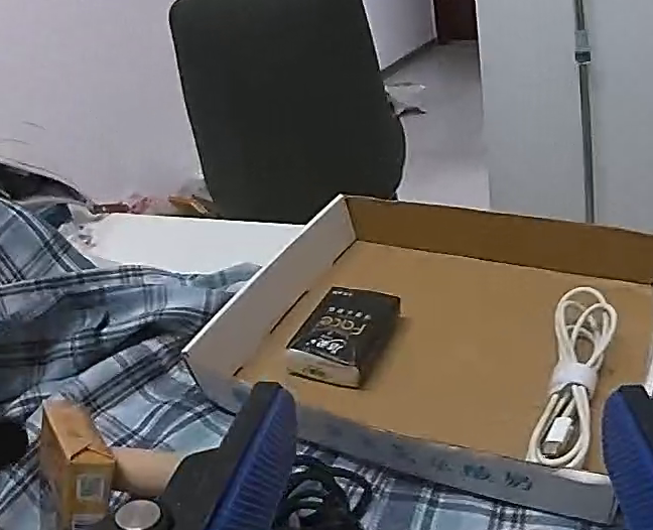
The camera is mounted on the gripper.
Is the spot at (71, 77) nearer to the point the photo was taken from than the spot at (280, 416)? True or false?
False.
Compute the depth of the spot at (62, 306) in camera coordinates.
Approximately 15.4 inches.
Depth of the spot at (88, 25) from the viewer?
Approximately 72.9 inches.
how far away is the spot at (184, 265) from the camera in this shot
Approximately 20.6 inches.
